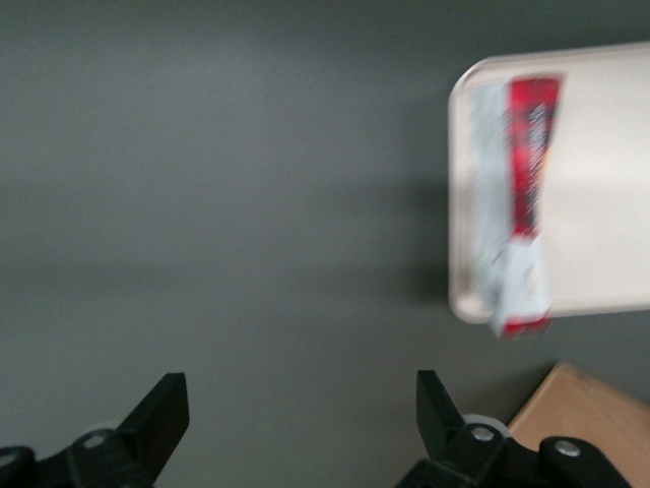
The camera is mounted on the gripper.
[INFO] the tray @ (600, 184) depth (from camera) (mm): 401
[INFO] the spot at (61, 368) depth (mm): 480
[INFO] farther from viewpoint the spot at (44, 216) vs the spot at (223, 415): spot at (223, 415)
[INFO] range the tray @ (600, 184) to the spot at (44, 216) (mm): 586
